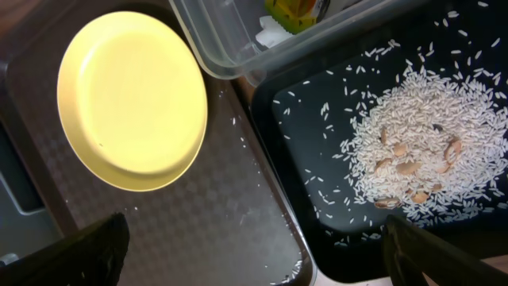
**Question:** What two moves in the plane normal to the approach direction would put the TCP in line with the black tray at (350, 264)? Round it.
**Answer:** right 9 cm; down 14 cm

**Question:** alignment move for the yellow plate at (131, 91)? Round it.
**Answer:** left 13 cm; up 0 cm

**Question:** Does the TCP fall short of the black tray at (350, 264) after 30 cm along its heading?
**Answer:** no

